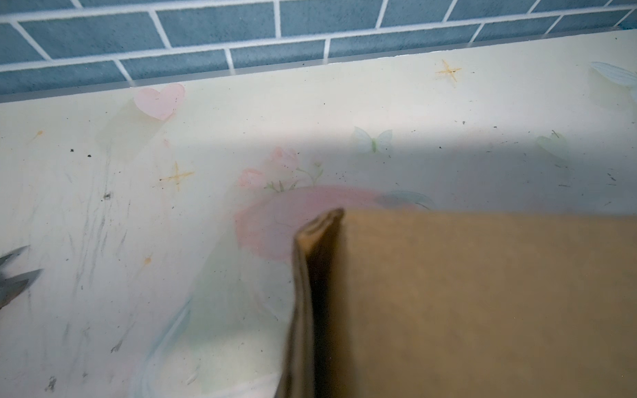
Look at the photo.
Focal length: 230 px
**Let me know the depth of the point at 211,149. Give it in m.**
around 0.231 meters

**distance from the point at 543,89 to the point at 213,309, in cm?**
around 43.0 centimeters

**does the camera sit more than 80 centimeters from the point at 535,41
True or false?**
false

